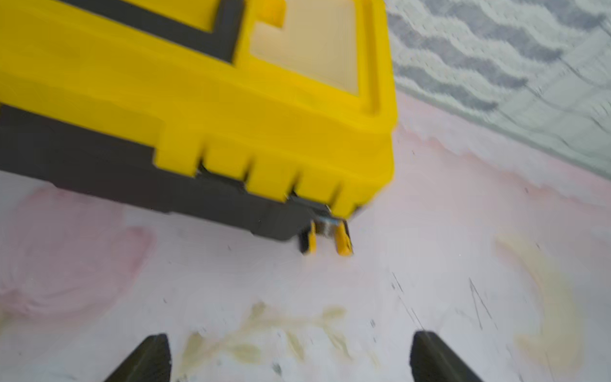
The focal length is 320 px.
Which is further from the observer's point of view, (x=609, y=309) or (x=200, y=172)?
(x=609, y=309)

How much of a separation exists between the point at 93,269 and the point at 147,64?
185 millimetres

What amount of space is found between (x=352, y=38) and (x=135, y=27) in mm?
134

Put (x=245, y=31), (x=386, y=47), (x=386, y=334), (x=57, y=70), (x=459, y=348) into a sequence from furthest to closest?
(x=459, y=348) > (x=386, y=334) > (x=386, y=47) > (x=245, y=31) > (x=57, y=70)

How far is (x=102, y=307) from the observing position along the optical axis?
0.249 m

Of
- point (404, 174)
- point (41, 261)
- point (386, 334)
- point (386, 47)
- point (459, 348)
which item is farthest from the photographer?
point (404, 174)

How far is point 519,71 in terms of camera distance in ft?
1.684

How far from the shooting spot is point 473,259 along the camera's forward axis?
1.373ft

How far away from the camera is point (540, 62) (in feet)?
1.633

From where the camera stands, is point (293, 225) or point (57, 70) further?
point (293, 225)

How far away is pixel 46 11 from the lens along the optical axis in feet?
0.433

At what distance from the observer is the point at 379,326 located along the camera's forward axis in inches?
13.08

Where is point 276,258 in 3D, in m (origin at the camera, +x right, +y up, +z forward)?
(-0.030, -0.060, 0.320)

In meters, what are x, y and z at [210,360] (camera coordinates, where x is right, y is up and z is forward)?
(-0.076, -0.125, 0.263)

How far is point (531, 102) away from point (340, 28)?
497 millimetres

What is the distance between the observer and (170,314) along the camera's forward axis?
0.265 meters

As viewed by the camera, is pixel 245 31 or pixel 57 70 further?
pixel 245 31

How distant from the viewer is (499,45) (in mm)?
481

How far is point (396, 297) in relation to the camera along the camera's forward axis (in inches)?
13.91

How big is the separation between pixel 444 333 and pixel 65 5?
399 mm

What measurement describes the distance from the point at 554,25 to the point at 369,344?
465mm

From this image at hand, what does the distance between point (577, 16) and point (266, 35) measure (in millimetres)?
480

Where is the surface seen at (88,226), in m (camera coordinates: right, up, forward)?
(-0.183, -0.027, 0.267)
